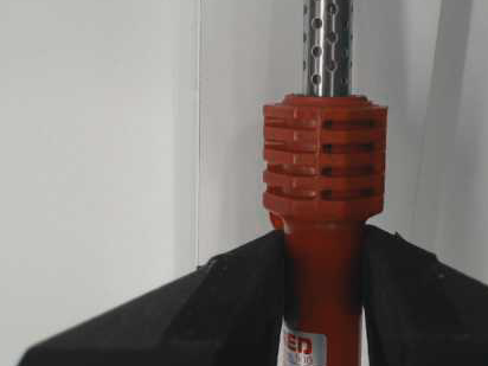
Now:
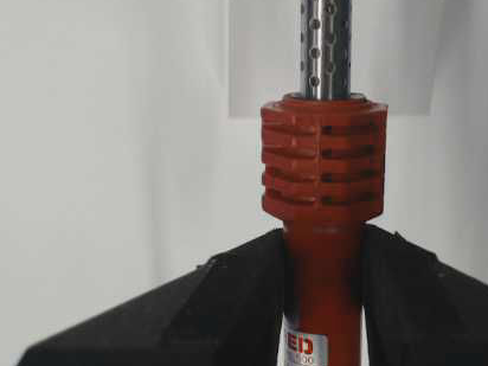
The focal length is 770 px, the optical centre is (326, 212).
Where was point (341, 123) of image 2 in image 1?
moved
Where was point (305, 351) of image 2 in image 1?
moved
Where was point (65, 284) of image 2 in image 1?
out of view
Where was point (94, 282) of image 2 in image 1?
out of view
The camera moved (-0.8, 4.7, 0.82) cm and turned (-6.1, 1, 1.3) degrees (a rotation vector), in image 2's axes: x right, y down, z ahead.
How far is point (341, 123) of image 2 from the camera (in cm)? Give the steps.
Same point in image 1: it moved, so can't triangulate
Depth by eye ≈ 14.4 cm
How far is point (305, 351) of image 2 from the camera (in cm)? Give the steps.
Same point in image 1: it moved, so can't triangulate
Depth by eye ≈ 15.8 cm
